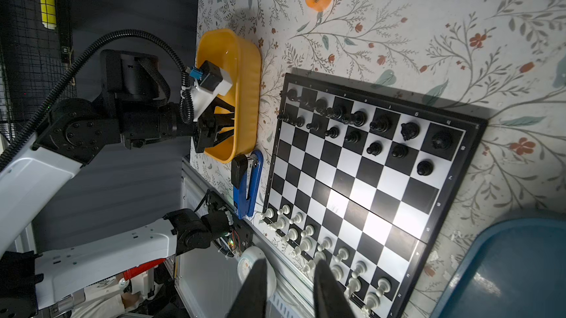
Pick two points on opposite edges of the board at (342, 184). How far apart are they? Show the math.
Actual span ≈ 27.5 cm
Opposite edges: (272, 153), (439, 227)
Apparent span = sqrt((439 - 272)^2 + (227 - 153)^2) = 183 px
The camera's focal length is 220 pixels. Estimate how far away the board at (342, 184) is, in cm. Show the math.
Depth = focal length * actual span / apparent span = 220 * 27.5 / 183 = 33.1 cm
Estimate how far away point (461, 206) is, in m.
0.246
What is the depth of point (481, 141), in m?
0.229
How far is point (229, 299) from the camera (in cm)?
63.2
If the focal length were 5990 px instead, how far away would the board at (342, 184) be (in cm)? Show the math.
Depth = focal length * actual span / apparent span = 5990 * 27.5 / 183 = 900.1 cm
